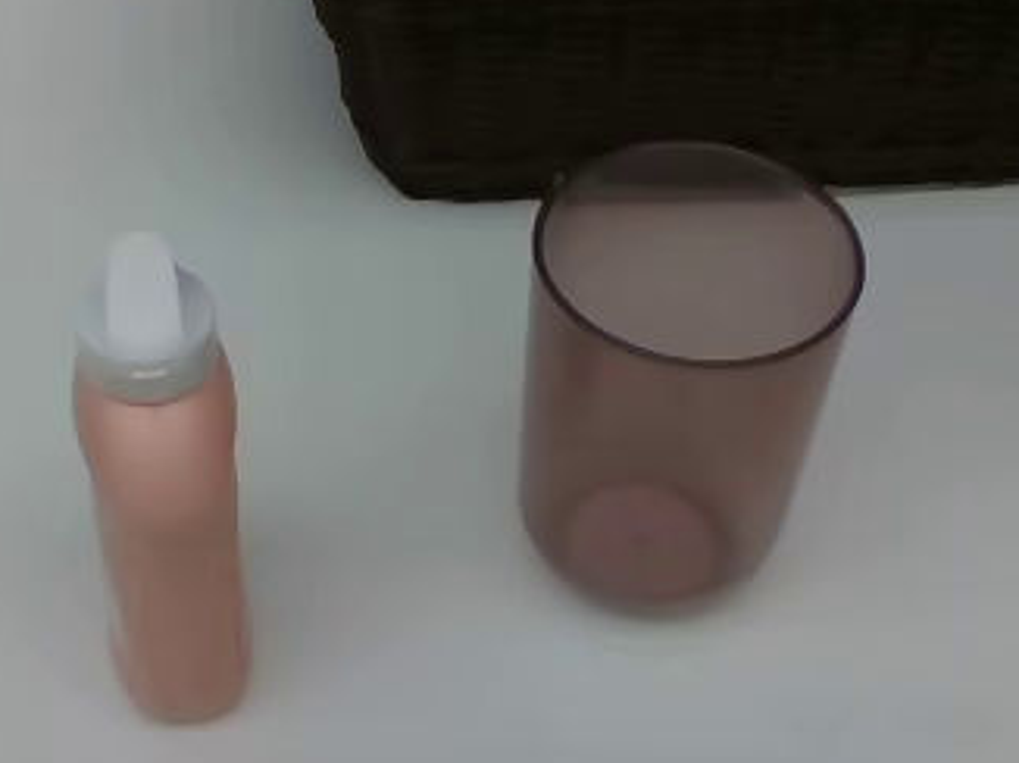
What's the distance to the pink bottle from the camera position?

0.371 m.

Give me the width of the mauve cup, please.

0.064 m.

Any idea how wide the pink bottle is?

0.029 m.

How long is it, the mauve cup?

0.107 m.

Where along the depth axis is the mauve cup, counting from the camera?

0.438 m.

